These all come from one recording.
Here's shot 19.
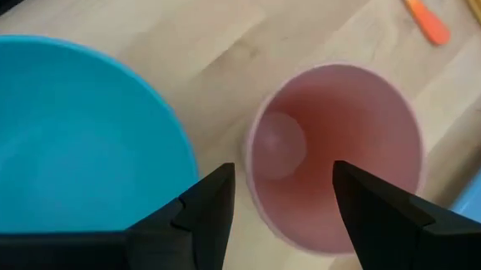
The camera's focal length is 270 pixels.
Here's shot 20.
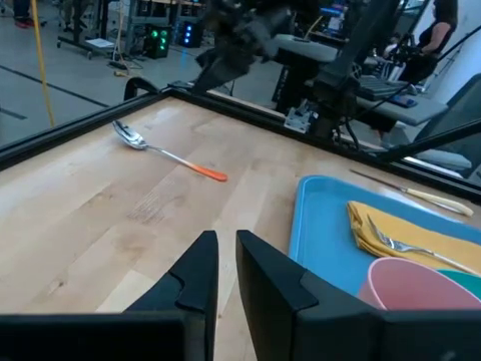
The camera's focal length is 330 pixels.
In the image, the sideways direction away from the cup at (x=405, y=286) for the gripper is left.
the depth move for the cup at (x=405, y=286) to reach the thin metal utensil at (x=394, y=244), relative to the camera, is farther
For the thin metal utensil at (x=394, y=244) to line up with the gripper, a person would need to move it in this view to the left.
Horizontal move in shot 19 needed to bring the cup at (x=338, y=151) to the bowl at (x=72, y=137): left.
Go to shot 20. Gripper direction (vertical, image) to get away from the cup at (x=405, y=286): up.
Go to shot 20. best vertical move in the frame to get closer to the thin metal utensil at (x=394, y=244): down
